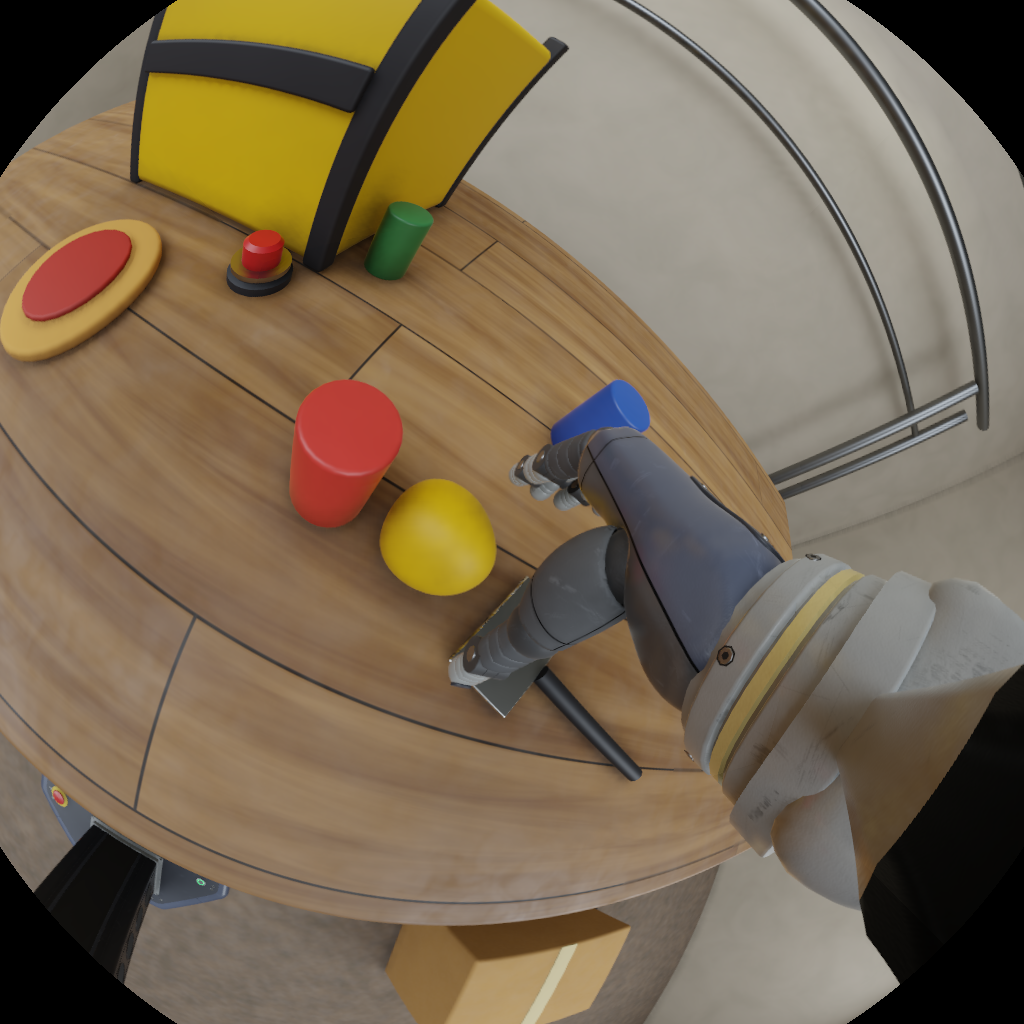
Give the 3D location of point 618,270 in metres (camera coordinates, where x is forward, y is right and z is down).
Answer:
(1.359, 0.477, -1.081)

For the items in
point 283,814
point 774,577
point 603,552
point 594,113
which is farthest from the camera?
point 594,113

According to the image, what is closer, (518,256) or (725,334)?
(518,256)

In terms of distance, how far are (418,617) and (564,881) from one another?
276mm

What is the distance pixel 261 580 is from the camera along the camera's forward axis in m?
0.178

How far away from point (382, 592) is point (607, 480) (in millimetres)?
165

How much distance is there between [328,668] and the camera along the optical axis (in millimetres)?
184

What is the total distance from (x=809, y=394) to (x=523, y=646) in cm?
218.7

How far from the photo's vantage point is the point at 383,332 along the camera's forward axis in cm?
27.9

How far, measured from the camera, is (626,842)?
249 millimetres

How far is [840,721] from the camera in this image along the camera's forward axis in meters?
0.031

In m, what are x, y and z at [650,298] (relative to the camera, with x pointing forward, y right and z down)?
(1.422, 0.639, -0.984)

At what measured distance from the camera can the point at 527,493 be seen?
312 millimetres

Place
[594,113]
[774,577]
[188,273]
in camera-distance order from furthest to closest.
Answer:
[594,113] > [188,273] > [774,577]

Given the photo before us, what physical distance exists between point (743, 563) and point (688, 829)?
47.6 centimetres

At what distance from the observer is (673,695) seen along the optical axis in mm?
71

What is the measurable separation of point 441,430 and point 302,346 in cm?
13.3

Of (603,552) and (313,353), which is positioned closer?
(603,552)

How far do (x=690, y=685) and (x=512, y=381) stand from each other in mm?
329

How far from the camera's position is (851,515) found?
6.426ft

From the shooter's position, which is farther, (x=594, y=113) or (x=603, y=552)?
(x=594, y=113)

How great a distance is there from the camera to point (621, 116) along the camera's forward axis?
2.494 feet

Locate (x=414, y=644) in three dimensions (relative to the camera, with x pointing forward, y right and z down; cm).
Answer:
(22.0, -6.2, 8.5)
